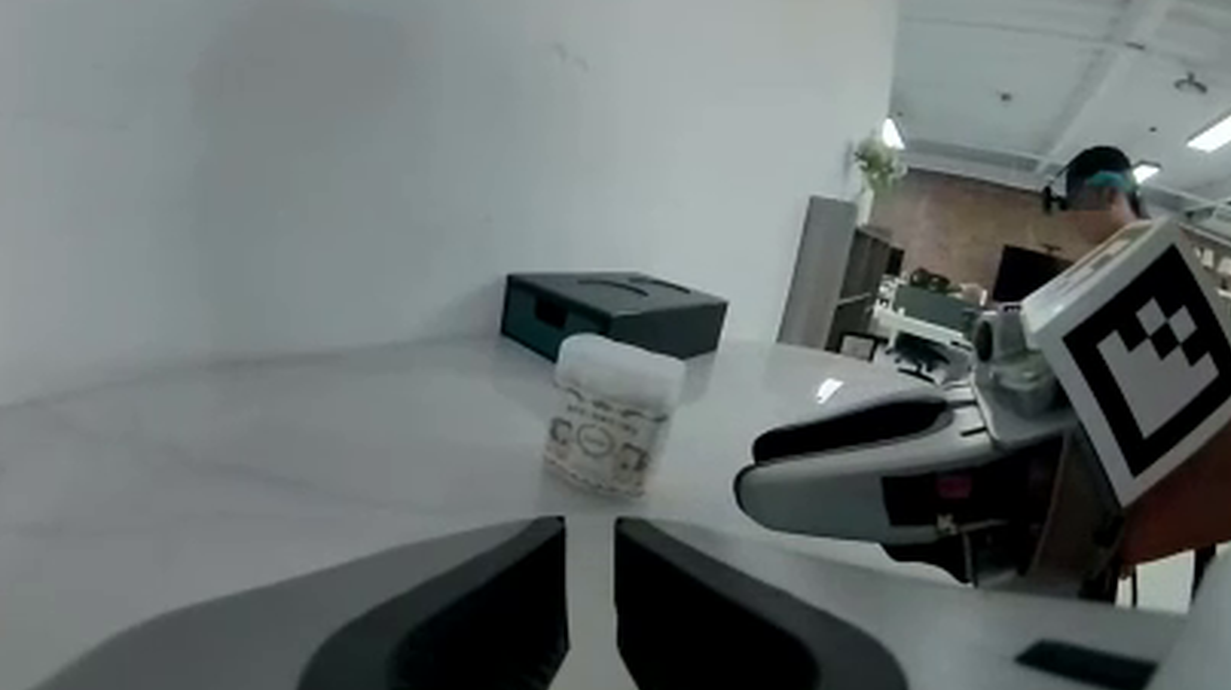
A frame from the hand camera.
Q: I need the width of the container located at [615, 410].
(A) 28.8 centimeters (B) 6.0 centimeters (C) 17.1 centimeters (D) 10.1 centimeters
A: B
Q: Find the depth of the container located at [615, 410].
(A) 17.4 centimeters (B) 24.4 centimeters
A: B
